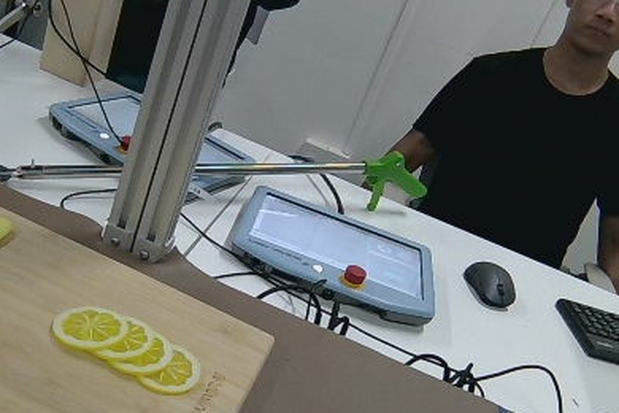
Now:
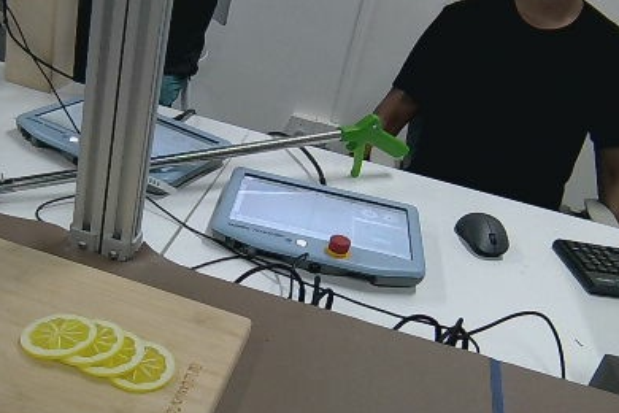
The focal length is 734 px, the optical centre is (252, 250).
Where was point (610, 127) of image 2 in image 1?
[617, 197]
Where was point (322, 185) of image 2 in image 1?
[340, 214]
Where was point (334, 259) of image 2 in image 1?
[348, 289]
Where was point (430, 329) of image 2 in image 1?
[440, 370]
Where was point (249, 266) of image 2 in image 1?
[267, 284]
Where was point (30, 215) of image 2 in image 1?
[58, 204]
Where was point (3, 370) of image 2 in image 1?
[35, 355]
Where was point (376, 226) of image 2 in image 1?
[390, 262]
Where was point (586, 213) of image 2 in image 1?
[585, 276]
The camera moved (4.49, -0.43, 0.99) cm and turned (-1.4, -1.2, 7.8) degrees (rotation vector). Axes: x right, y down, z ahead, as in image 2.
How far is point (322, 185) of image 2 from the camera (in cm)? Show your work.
In image 1: (340, 214)
Lens distortion: small
With the camera's turn undone = (340, 214) rotated by (1.4, 1.2, -7.8) degrees = (349, 183)
Disparity in x = 349 - 322 = 27 px
Pixels from centre = 349 - 252 = 97 px
Depth = (focal length · move right - pixels from centre · move ahead) / disparity = (734 · 4.49 - 97 · 0.99) / 27 = (3295.66 - 96.03) / 27 = 3199.63 / 27 = 118.5 cm
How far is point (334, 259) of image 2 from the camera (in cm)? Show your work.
In image 1: (348, 289)
Lens distortion: small
With the camera's turn undone = (348, 289) rotated by (1.4, 1.2, -7.8) degrees = (367, 257)
Disparity in x = 367 - 334 = 33 px
Pixels from centre = 367 - 252 = 115 px
Depth = (focal length · move right - pixels from centre · move ahead) / disparity = (734 · 4.49 - 115 · 0.99) / 33 = (3295.66 - 113.85) / 33 = 3181.81 / 33 = 96.4 cm
